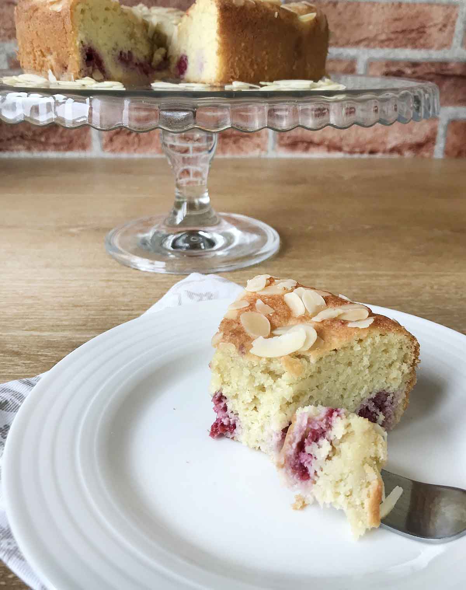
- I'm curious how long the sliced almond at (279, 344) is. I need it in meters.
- close to 0.022 meters
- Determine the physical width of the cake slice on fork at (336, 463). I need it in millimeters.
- Approximately 41 millimeters.
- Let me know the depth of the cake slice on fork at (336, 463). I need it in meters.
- The depth is 0.319 meters.
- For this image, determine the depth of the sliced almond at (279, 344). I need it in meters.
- About 0.346 meters.
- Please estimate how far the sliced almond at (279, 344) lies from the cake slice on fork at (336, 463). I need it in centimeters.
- Looks like 5.2 centimeters.
